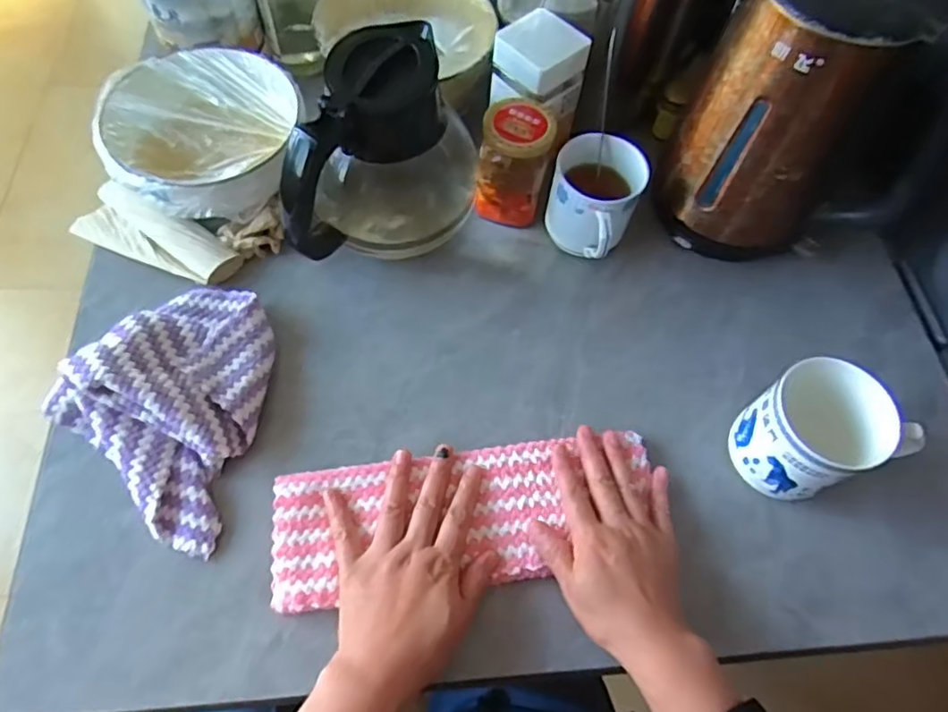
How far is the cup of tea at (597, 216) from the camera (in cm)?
56.9
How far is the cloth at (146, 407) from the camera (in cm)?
48.3
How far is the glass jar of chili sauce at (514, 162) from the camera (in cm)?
58.5
